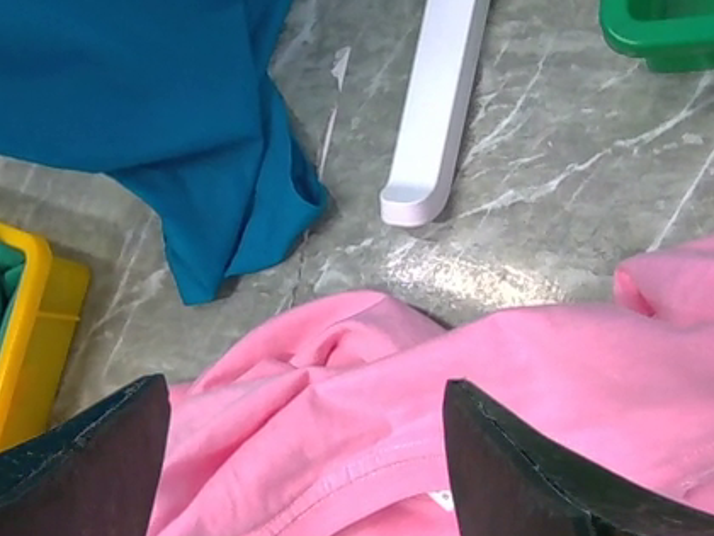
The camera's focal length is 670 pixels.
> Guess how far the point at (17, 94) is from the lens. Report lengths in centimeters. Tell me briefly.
Estimated at 32.6 centimeters.
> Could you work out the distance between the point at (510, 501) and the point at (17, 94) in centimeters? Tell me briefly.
Best guess: 32.2 centimeters.
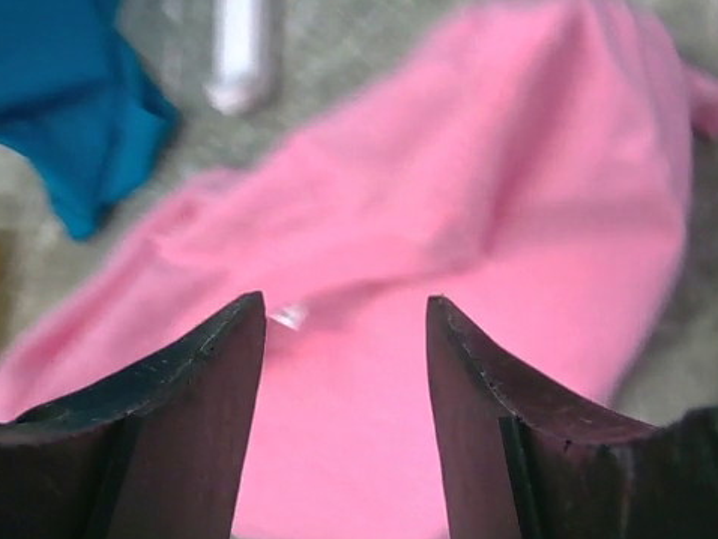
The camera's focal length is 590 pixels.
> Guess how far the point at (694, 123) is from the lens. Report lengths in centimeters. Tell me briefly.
Estimated at 25.2 centimeters.
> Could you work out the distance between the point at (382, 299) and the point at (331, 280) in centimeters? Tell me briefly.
Best guess: 2.4 centimeters.
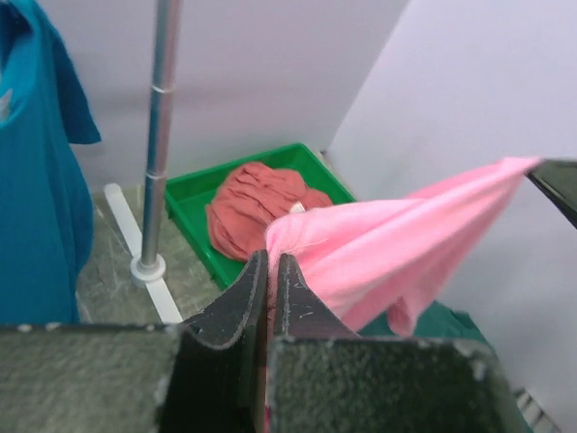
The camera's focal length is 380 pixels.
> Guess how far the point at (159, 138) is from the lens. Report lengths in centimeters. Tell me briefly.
Estimated at 40.3 centimeters.
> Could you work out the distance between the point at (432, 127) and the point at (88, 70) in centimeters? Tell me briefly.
Best guess: 63.1 centimeters.
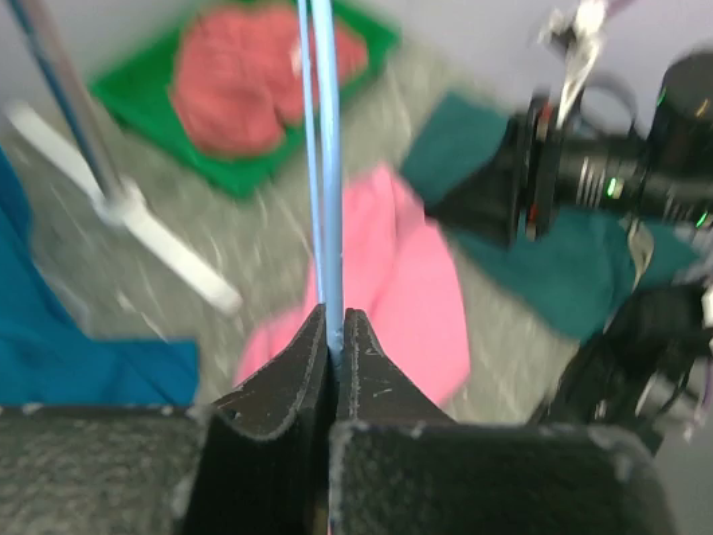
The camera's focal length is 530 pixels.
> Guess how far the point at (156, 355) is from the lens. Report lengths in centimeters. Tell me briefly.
Estimated at 54.3 centimeters.
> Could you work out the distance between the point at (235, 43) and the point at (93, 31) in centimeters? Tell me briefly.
Best guess: 18.1 centimeters.
